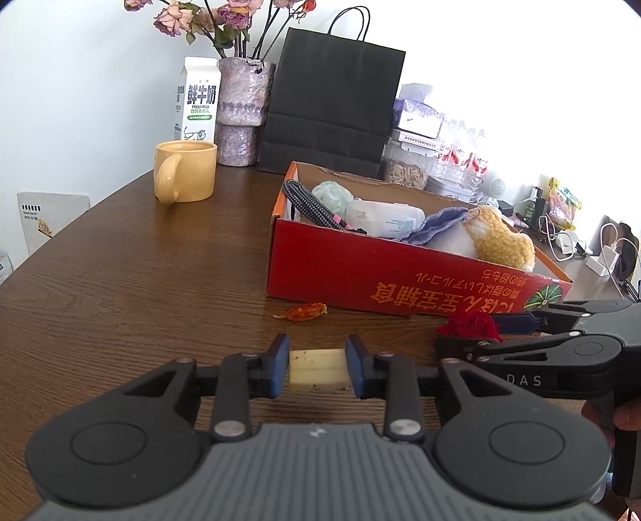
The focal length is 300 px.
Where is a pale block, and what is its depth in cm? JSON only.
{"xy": [317, 368], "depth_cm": 13.1}
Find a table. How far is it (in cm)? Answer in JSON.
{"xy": [119, 260], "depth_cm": 24.8}
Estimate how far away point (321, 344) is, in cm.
21.6
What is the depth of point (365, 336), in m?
0.232
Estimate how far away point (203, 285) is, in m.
0.245
